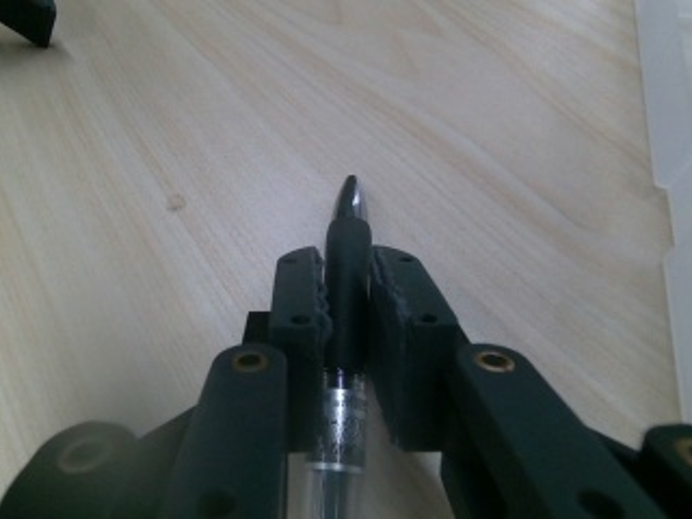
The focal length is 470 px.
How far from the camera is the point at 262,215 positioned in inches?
5.21

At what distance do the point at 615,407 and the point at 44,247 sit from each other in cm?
15.1

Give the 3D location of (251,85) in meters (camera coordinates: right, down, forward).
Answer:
(-0.033, -0.060, 0.160)

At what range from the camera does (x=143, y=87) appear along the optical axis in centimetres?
16.3

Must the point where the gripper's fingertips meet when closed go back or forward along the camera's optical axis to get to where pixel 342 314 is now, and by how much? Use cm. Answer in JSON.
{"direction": "back", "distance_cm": 2.1}

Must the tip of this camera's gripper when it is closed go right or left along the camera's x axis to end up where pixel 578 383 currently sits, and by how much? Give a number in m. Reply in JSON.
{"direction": "right", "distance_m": 0.052}

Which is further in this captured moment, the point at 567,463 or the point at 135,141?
the point at 135,141

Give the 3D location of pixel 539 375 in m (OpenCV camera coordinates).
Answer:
(0.026, 0.016, 0.066)

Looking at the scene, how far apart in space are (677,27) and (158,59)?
17.8cm

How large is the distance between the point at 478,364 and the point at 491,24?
0.144 m

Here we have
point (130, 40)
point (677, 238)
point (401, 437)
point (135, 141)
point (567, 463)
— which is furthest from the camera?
point (130, 40)

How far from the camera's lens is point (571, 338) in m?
0.112

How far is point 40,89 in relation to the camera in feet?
0.542

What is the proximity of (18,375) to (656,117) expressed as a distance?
18.8 centimetres

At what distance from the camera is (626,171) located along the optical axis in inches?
5.30

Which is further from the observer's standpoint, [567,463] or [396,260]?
[396,260]

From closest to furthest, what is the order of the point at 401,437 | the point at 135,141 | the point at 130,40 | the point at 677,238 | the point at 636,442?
the point at 401,437 < the point at 636,442 < the point at 677,238 < the point at 135,141 < the point at 130,40

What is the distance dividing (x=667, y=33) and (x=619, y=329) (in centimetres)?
11.1

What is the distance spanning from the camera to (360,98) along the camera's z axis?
0.505 feet

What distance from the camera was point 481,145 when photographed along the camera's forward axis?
141 mm

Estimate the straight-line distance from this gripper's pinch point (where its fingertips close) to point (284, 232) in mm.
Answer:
27

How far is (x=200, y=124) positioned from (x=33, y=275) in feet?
0.226

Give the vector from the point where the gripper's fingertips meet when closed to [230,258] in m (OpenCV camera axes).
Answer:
(-0.030, -0.007, 0.013)

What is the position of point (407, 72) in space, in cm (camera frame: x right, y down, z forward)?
(2.0, -6.2, 15.9)

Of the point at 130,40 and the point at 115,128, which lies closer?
the point at 115,128

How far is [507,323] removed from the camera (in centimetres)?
11.4

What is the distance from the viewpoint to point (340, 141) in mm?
145
